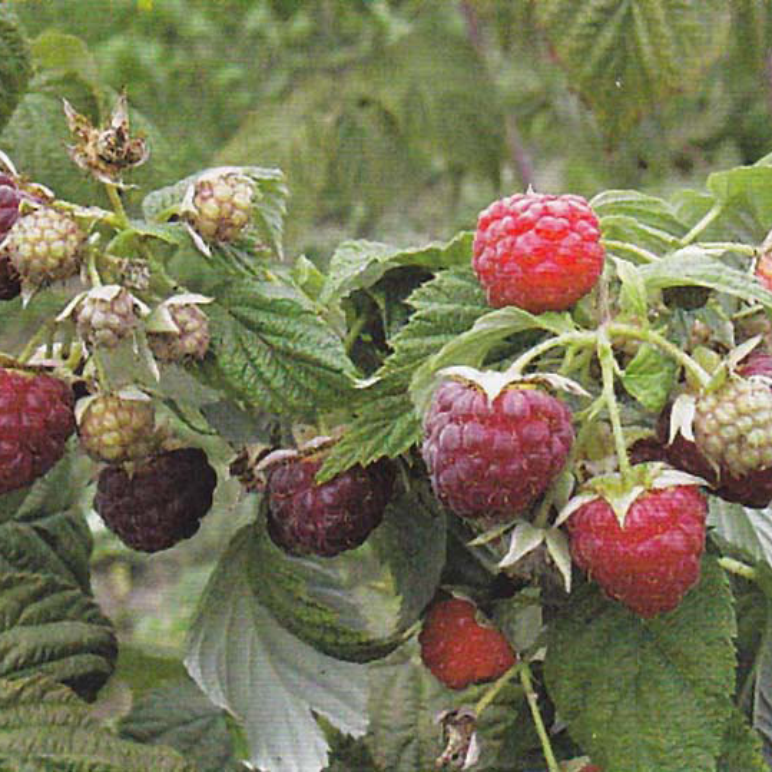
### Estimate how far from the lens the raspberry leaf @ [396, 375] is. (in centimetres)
35.0 centimeters.

